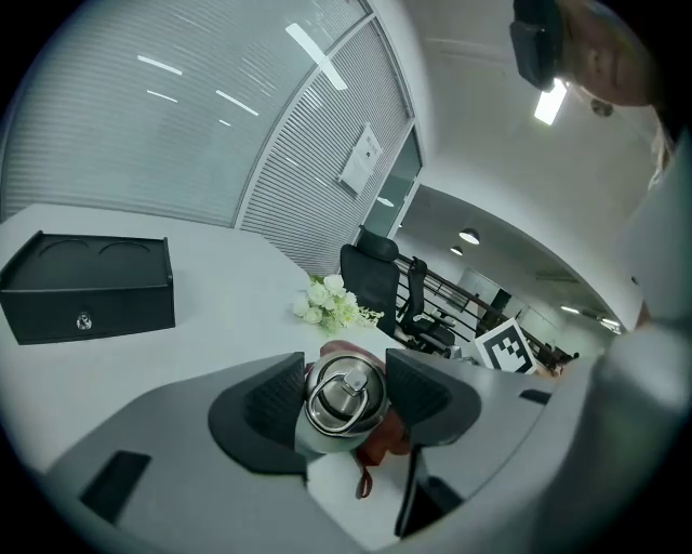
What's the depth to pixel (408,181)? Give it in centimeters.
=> 198.2 centimeters from the camera.
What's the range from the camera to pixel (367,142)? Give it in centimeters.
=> I'd estimate 101.2 centimeters.
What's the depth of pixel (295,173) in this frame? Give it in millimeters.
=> 790 millimeters or so.
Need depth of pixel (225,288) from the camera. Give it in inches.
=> Somewhere near 11.8 inches.
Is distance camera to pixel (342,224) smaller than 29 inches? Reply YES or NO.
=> NO
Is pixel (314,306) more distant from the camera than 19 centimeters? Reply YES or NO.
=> YES
